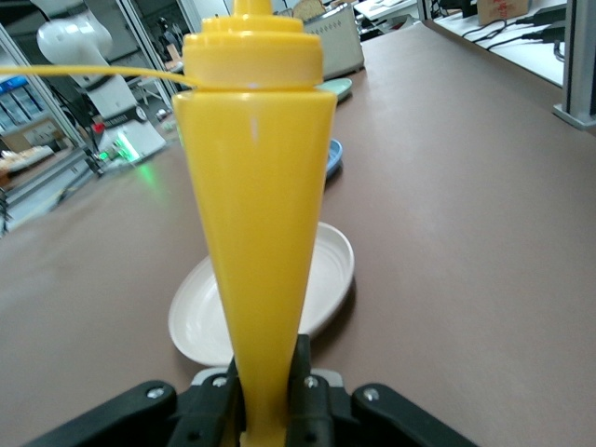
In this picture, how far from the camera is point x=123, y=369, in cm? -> 36.5 cm
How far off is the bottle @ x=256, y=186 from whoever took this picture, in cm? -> 8.3 cm
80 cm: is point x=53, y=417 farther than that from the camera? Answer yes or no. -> no
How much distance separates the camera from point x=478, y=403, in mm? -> 224 mm
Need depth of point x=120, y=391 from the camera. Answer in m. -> 0.340 m
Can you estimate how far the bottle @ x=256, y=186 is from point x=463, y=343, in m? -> 0.239 m
